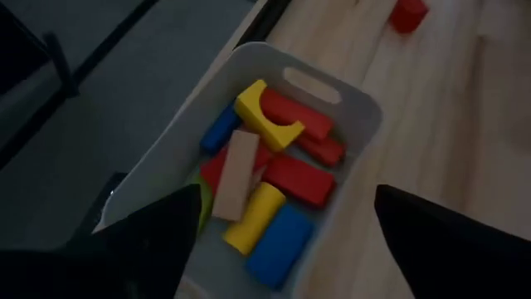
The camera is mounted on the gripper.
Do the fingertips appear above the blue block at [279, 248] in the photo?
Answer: Yes.
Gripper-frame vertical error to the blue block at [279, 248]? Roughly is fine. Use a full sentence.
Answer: The TCP, moving up or down in the gripper frame to center on the blue block at [279, 248], needs to go 9 centimetres down.
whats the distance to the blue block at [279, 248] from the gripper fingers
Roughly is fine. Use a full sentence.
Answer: Measured at the fingertips, my distance to the blue block at [279, 248] is 12 centimetres.
